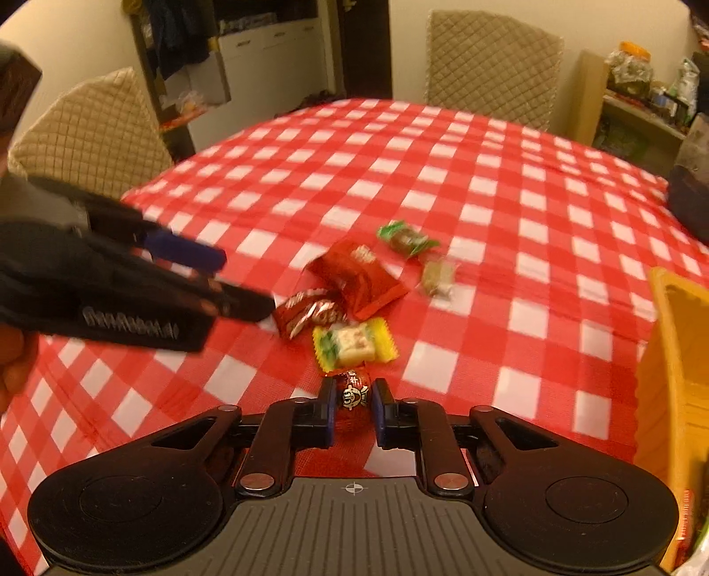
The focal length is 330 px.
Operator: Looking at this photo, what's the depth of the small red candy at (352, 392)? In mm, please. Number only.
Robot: 134
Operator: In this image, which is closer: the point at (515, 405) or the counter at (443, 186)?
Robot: point at (515, 405)
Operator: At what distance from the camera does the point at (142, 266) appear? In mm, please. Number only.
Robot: 99
